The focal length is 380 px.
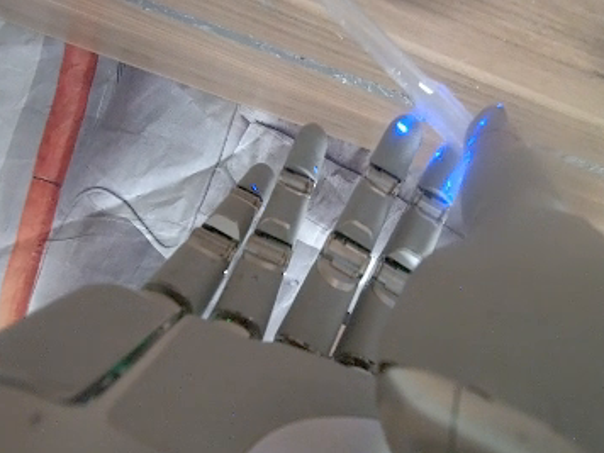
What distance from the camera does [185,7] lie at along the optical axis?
259mm

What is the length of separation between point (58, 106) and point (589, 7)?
1.928 ft

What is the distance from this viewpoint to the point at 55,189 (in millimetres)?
540

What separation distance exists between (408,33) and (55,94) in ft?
1.681

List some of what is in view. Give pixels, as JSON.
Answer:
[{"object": "clear pipette", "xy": [331, 4]}]

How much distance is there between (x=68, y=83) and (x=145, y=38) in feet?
0.756

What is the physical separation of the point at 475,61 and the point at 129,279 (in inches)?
19.72

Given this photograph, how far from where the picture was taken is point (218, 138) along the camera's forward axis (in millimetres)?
542

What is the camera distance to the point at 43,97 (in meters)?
0.528

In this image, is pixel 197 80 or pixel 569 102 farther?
pixel 197 80

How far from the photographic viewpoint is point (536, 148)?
0.964ft

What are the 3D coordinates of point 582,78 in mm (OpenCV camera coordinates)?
(132, -64, 173)

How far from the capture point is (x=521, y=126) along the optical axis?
0.848 ft

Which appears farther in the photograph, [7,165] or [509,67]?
[7,165]

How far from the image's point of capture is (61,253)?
543mm

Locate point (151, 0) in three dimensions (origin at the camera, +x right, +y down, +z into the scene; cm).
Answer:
(-9.9, -13.9, 26.8)

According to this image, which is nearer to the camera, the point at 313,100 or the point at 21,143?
the point at 313,100

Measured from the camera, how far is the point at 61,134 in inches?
21.09
